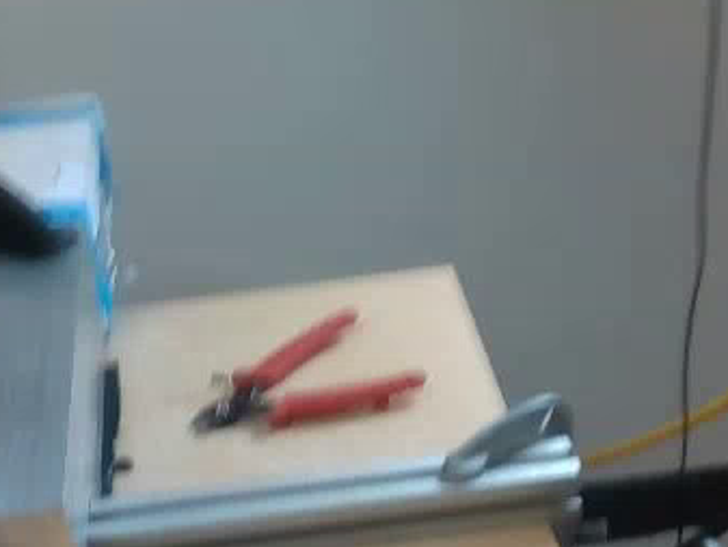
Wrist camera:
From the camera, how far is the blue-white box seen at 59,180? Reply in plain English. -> The depth of the blue-white box seen at 59,180 is 87.8 centimeters.
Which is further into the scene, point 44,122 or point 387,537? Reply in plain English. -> When point 44,122 and point 387,537 are compared by camera distance, the farther is point 44,122.
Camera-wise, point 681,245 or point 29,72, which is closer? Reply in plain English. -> Point 681,245 and point 29,72 differ in depth, and the closer of them is point 29,72.
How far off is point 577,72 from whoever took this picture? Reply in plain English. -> Measured from the camera, point 577,72 is 144.4 centimeters away.
